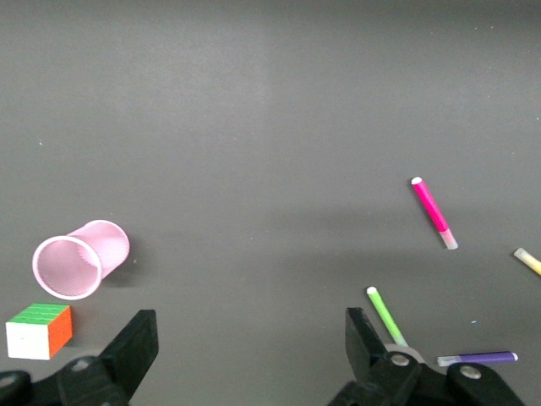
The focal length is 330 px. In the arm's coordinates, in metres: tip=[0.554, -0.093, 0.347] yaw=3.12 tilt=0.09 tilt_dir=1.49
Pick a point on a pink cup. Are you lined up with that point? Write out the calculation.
Pink cup: at (80, 259)
Spot straight below the gripper: (267, 206)
Error right in the picture ≈ -0.289 m
Error up in the picture ≈ -0.073 m
Picture right, in the arm's axes = (cos(yaw), sin(yaw)) = (cos(3.12), sin(3.12)) = (-1.000, 0.022)
Picture up, in the arm's axes = (-sin(yaw), cos(yaw)) = (-0.022, -1.000)
Move = error right · picture right + error up · picture up = -0.289 · (-1.000, 0.022) + (-0.073) · (-0.022, -1.000) = (0.291, 0.067) m
Goal = tip + move = (0.554, -0.093) + (0.291, 0.067) = (0.845, -0.026) m
Distance to move = √(0.291² + 0.067²) = 0.299 m
Lined up (within 0.02 m)? 0.299 ≥ 0.02, so no
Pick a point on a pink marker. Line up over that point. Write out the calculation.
Pink marker: at (434, 213)
Spot straight below the gripper: (267, 206)
Error right in the picture ≈ 0.256 m
Error up in the picture ≈ -0.014 m
Picture right, in the arm's axes = (cos(yaw), sin(yaw)) = (cos(3.12), sin(3.12)) = (-1.000, 0.022)
Picture up, in the arm's axes = (-sin(yaw), cos(yaw)) = (-0.022, -1.000)
Move = error right · picture right + error up · picture up = 0.256 · (-1.000, 0.022) + (-0.014) · (-0.022, -1.000) = (-0.256, 0.020) m
Goal = tip + move = (0.554, -0.093) + (-0.256, 0.020) = (0.298, -0.073) m
Distance to move = √((-0.256)² + 0.020²) = 0.257 m
Already lined up (within 0.02 m)? 0.257 ≥ 0.02, so no
